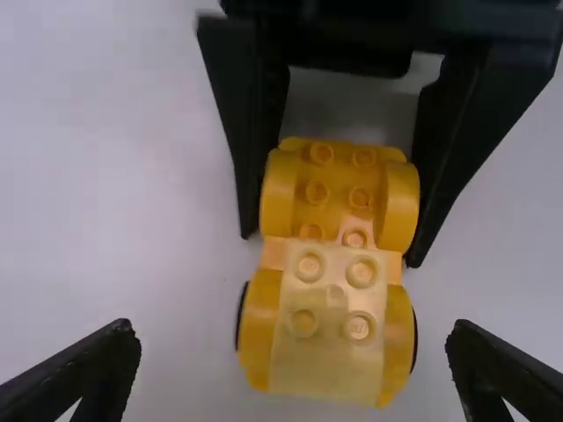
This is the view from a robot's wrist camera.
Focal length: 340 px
- the paler yellow block at 327,327 horizontal offset from tool tip: Right by 1 centimetre
